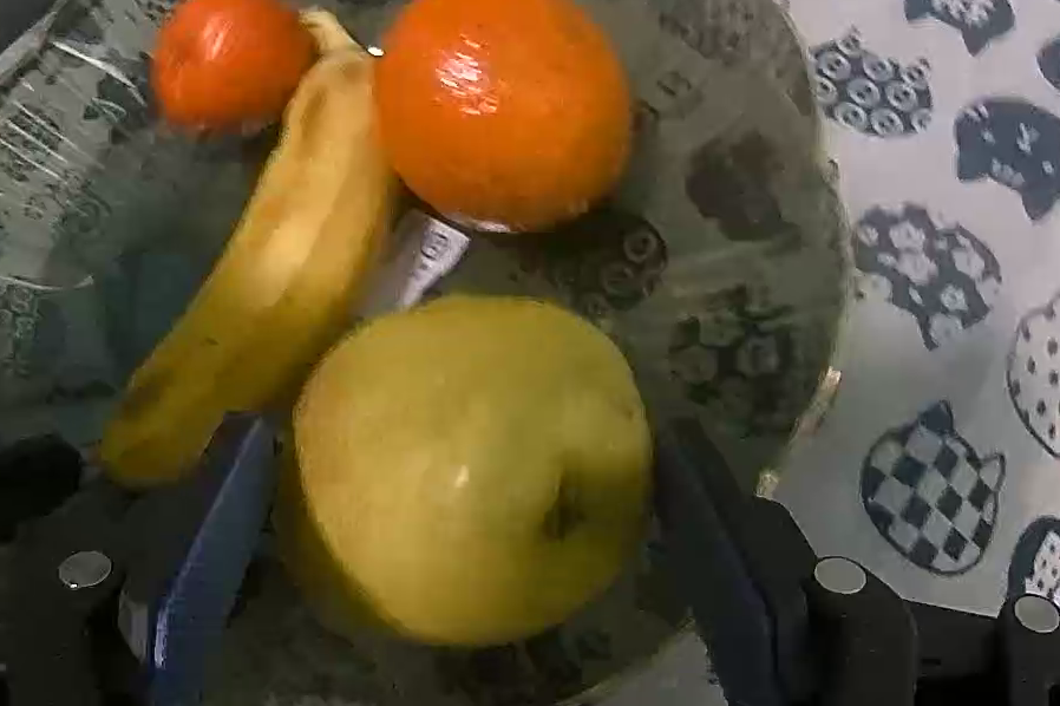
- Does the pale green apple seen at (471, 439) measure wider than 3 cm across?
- Yes.
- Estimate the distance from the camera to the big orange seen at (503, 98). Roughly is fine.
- Around 15 cm.
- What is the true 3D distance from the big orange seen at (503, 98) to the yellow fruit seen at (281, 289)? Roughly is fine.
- Around 7 cm.
